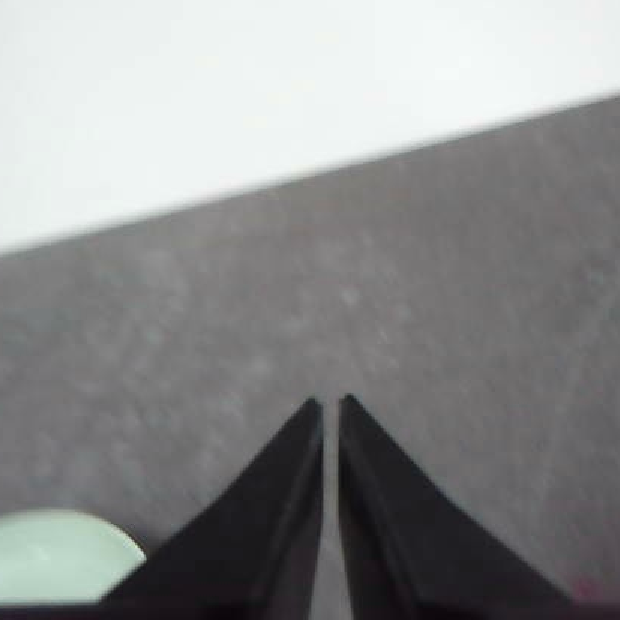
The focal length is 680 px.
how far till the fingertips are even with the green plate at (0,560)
Roughly 15.8 centimetres
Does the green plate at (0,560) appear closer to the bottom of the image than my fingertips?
Yes
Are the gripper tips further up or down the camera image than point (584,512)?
Up
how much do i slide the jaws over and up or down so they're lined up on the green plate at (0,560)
16.4 centimetres left, then 19.2 centimetres down
